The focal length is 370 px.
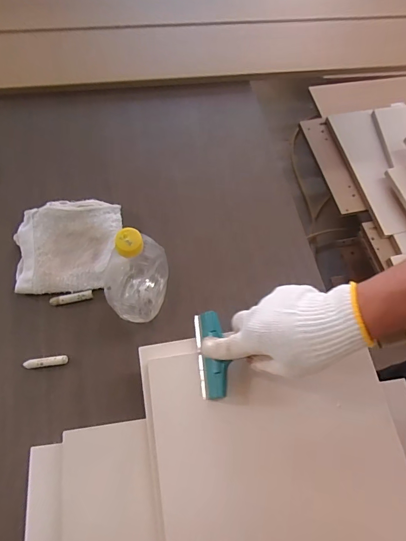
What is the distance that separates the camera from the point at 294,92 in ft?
5.01

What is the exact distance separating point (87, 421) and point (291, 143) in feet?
4.55

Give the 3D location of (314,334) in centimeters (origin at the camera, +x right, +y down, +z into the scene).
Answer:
(10.1, 5.8, 34.0)

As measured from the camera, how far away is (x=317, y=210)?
1414mm

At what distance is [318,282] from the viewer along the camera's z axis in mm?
596

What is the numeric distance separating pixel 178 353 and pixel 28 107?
1.864 ft

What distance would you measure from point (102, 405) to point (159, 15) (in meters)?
0.92

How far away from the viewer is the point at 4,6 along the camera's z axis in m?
0.89

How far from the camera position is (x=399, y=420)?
480mm

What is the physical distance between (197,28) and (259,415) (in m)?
0.83

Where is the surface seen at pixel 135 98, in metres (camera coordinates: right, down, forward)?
(-0.133, -0.340, 0.736)

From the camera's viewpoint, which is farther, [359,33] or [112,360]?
[359,33]

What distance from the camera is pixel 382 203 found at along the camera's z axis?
1003 millimetres

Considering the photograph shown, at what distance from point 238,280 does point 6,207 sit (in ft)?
1.36

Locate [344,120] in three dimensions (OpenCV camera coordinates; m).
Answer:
(0.431, -0.456, 1.130)

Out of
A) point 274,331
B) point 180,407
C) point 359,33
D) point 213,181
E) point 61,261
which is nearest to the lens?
point 274,331

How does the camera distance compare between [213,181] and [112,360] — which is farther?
[213,181]

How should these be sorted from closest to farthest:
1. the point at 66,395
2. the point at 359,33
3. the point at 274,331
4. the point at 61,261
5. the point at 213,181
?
1. the point at 274,331
2. the point at 66,395
3. the point at 61,261
4. the point at 213,181
5. the point at 359,33

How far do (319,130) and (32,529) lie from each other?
1.13 m

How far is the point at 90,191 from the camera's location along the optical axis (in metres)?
0.63

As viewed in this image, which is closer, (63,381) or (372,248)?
(63,381)

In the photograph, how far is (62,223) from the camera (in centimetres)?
60.9

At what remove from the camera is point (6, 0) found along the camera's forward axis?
2.905ft
